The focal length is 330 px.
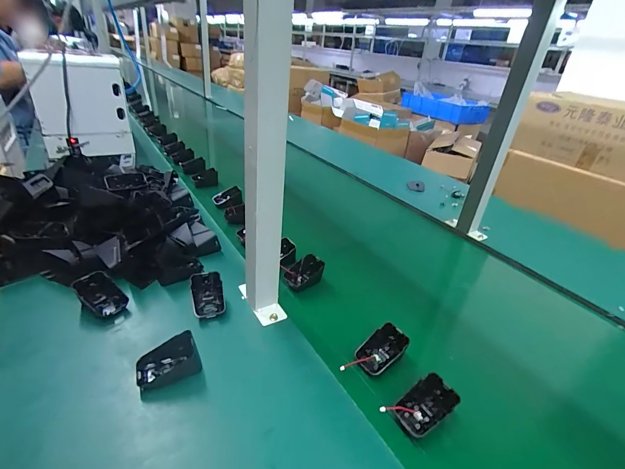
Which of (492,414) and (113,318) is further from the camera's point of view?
(492,414)

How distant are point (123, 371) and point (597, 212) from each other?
1.45 metres

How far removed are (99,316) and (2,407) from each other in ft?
0.43

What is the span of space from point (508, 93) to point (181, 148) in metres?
0.91

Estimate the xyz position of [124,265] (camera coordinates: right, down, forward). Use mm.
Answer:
(-295, 48, 528)

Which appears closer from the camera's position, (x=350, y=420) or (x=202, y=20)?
(x=350, y=420)

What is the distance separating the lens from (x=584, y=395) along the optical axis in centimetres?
51.8

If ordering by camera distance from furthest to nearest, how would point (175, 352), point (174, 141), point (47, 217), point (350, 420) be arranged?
point (174, 141)
point (47, 217)
point (175, 352)
point (350, 420)

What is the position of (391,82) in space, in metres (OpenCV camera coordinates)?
(0.634, -1.224, 2.601)

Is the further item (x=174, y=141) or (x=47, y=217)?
(x=174, y=141)

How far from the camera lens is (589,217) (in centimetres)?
115.5

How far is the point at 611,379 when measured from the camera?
1.711 ft

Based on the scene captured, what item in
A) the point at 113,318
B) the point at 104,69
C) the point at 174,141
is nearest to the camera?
the point at 113,318

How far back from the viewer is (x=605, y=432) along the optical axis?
476mm

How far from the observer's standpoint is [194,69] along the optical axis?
2308 mm

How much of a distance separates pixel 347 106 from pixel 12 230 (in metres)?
1.93

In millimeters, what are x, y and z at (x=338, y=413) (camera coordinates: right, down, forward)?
(31, 208, 386)

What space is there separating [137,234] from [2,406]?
302mm

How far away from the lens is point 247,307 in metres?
0.54

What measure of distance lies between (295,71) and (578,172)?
1.91m

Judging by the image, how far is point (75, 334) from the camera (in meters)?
0.44

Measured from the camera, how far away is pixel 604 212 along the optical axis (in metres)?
1.11

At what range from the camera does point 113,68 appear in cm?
76.9
